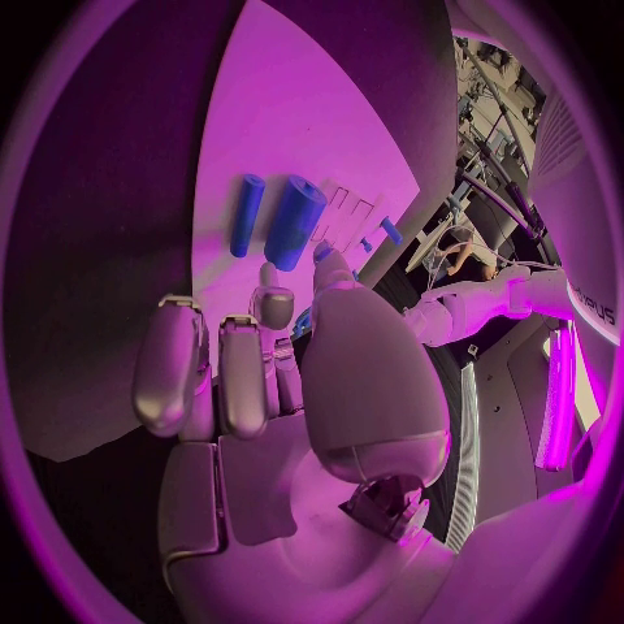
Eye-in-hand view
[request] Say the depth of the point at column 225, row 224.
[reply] 115 mm or so.
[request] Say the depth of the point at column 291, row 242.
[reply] 129 mm or so.
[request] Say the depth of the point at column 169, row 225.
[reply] 88 mm or so.
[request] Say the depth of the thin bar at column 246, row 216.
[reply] 105 mm or so.
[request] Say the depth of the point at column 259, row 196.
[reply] 100 mm or so.
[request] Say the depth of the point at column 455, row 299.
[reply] 335 mm or so.
